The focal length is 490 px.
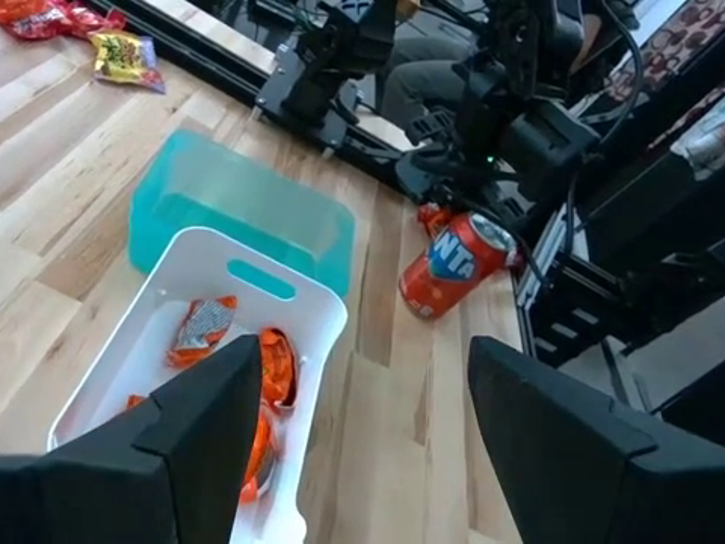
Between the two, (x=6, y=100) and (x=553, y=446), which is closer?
(x=553, y=446)

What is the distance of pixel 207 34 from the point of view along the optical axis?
2.262 ft

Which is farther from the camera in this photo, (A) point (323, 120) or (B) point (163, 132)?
(A) point (323, 120)

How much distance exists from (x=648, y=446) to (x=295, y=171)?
56.7 centimetres

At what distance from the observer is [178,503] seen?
5.8cm

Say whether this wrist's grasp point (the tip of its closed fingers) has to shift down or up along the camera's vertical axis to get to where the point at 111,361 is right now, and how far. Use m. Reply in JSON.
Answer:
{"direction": "down", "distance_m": 0.036}

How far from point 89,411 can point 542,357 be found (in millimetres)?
755

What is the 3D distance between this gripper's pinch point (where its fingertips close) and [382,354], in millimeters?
379

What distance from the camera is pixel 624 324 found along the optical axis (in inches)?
32.14

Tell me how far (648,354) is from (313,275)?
106.99 inches

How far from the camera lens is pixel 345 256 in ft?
1.504

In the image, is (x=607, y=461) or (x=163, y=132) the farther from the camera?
(x=163, y=132)

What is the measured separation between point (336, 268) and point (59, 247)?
0.234 meters

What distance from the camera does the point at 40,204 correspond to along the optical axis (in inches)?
15.02

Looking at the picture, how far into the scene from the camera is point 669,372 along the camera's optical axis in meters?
2.657

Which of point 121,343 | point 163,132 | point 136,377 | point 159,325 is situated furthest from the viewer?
point 163,132

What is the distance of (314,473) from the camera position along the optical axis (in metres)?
0.367

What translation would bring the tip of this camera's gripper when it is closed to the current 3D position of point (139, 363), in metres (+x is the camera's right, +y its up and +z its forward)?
(-0.163, -0.046, 0.231)

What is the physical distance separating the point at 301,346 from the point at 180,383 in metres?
0.328

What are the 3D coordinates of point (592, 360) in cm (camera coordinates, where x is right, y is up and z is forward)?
(113.4, -43.8, 250.0)

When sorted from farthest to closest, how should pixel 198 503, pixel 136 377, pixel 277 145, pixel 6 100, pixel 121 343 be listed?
pixel 277 145 > pixel 6 100 > pixel 136 377 > pixel 121 343 > pixel 198 503

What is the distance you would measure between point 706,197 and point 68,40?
2373mm

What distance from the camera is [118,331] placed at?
272 mm

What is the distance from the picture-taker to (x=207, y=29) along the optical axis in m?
0.700

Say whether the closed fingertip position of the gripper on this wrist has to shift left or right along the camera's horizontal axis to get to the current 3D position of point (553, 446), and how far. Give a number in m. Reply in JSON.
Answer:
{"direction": "right", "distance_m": 0.028}

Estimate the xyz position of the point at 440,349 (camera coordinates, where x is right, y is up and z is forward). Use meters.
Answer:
(0.082, -0.084, 0.534)

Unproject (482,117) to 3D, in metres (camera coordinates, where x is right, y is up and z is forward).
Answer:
(0.115, 0.149, 0.483)
